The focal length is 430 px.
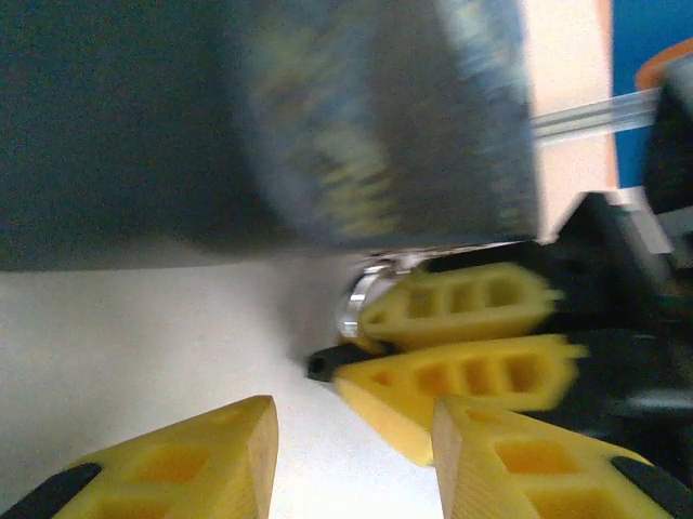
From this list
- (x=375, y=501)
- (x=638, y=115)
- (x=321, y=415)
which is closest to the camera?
(x=321, y=415)

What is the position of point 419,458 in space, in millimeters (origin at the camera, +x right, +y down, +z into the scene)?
(20, 55, 116)

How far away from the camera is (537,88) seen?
2.094ft

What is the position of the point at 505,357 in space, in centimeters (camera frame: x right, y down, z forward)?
(4.2, 2.7, 11.3)

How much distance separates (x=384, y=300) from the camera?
0.447ft

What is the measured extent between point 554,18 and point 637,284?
1.689 feet

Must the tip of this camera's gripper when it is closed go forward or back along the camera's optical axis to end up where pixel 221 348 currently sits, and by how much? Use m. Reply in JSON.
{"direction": "forward", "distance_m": 0.029}

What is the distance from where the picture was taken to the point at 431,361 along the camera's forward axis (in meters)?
0.118

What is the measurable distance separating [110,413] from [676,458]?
0.135 metres

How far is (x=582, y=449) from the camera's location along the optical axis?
66 millimetres

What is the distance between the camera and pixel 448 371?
0.116 meters

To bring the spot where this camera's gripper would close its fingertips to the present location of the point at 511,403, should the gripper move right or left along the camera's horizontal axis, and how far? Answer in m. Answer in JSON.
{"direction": "right", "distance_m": 0.039}

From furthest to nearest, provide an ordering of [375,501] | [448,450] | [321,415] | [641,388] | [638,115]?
[638,115] → [375,501] → [321,415] → [641,388] → [448,450]

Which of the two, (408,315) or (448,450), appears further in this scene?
(408,315)

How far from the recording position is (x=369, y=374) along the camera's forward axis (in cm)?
12.3

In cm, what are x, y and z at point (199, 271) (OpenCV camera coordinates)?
(-4.1, 0.4, 11.8)

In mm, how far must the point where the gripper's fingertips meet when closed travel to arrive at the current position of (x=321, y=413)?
72

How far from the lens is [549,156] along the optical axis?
73.6cm

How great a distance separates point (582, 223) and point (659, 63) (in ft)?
2.056

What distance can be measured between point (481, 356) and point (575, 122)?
0.729m

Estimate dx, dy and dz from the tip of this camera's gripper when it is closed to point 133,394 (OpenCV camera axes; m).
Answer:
(-0.052, -0.003, 0.005)

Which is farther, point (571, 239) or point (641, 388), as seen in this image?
point (571, 239)

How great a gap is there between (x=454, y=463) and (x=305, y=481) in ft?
0.299

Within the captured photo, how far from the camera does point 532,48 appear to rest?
1.823 feet

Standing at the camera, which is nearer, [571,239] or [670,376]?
[670,376]

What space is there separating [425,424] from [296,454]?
2.29 inches

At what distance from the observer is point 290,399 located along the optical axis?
146 mm
